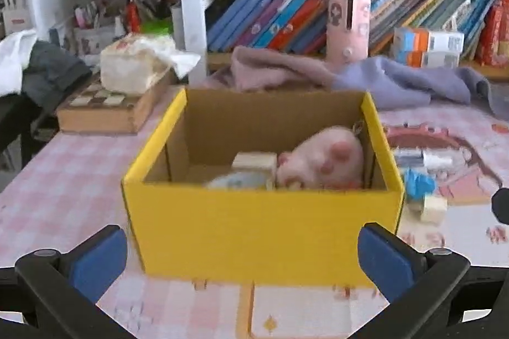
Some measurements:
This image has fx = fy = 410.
Does nudging the cream block @ 433,208 on its right side, as the camera sees it, move it farther or closer, relative to the pink plush toy?
Answer:
Closer.
Which way, left or right in the image, would the cream block @ 433,208 be shoved if the small wooden block @ 254,163 were pushed straight into it?
Answer:
Right.
